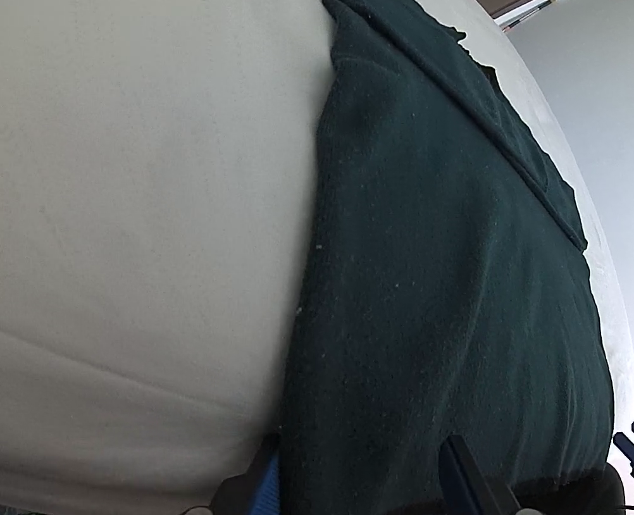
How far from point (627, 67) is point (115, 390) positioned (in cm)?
248.5

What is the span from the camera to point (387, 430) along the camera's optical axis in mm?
124

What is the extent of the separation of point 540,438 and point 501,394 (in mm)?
65

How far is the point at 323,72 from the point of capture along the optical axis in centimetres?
20.1

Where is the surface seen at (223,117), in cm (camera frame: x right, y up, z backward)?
(-3.5, 5.3, -13.7)

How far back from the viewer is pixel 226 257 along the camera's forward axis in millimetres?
115

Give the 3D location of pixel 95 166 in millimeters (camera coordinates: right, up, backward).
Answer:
(-62, 29, -96)

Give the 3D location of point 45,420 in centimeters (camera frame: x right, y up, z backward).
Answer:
(-6.3, -3.2, -6.7)

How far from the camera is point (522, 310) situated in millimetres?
244

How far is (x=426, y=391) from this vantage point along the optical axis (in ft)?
0.461

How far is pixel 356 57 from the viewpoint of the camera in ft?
0.714

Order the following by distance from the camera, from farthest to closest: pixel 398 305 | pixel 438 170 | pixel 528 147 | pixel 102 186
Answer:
pixel 528 147, pixel 438 170, pixel 398 305, pixel 102 186

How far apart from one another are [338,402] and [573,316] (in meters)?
0.324

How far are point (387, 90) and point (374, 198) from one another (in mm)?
91

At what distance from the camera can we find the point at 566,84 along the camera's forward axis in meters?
1.795

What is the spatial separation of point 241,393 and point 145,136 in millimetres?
83

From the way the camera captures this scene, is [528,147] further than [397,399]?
Yes

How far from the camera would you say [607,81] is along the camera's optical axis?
1.577 m

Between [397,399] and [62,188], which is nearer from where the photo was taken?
[62,188]

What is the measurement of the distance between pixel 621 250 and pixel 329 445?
1792 mm

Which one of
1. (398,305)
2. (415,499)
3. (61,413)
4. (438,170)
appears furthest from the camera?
(438,170)

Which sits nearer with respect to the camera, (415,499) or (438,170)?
(415,499)

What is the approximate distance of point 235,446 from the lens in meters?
0.097
